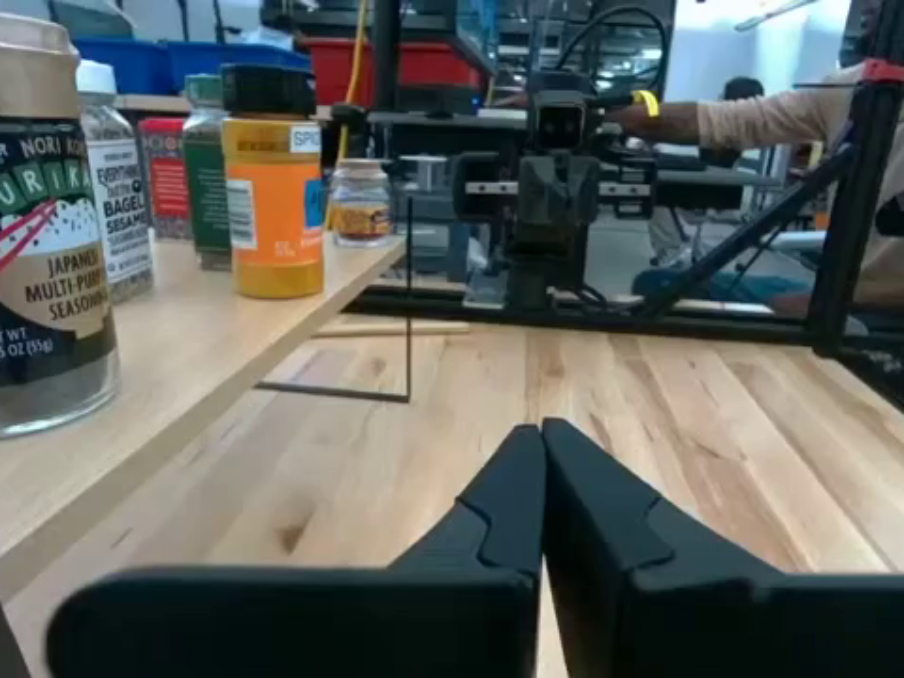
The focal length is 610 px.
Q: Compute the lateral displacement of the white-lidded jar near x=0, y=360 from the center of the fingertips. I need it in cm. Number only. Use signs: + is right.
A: -15.0
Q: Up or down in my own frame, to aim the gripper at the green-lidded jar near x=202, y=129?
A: up
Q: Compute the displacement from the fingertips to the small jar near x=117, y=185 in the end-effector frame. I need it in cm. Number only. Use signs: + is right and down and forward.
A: [-18.7, -2.9, 19.9]
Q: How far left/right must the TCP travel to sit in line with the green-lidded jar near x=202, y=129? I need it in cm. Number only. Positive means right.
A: -17.1
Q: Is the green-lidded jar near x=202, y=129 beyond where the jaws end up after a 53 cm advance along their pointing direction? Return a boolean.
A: False
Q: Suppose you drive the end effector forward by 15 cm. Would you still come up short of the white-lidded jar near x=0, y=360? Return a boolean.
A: False
